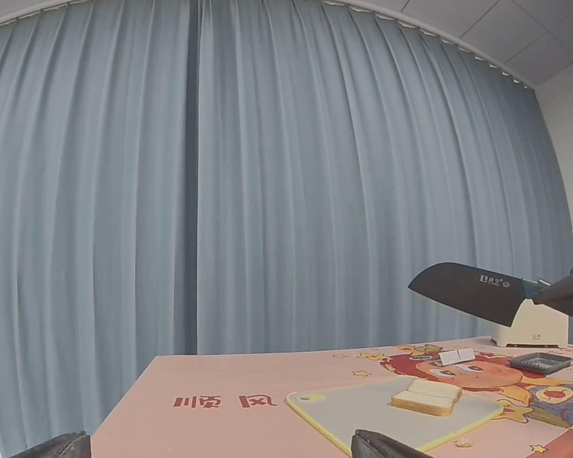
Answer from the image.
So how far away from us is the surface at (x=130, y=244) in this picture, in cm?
105.9 cm
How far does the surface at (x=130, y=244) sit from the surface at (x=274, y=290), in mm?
665 mm
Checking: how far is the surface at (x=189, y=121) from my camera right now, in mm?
1298 mm
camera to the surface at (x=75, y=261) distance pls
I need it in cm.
100.9 cm
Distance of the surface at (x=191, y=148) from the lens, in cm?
125.9 cm
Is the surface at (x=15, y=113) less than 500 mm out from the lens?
No
